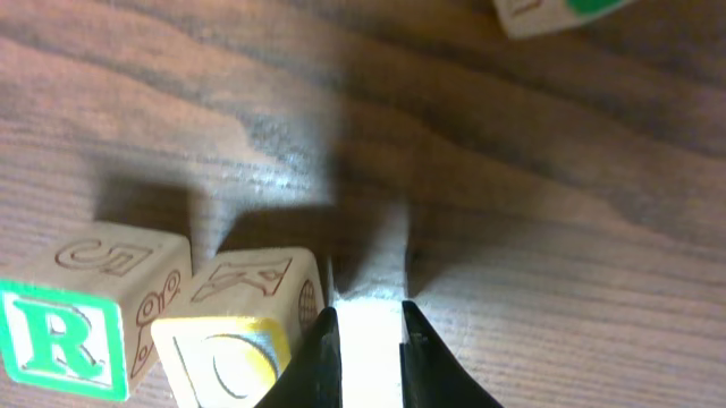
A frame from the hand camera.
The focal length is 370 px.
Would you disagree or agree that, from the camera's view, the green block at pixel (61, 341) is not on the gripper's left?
disagree
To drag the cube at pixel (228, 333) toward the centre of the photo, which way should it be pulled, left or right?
right
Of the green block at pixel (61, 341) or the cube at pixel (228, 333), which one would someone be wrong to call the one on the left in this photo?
the cube
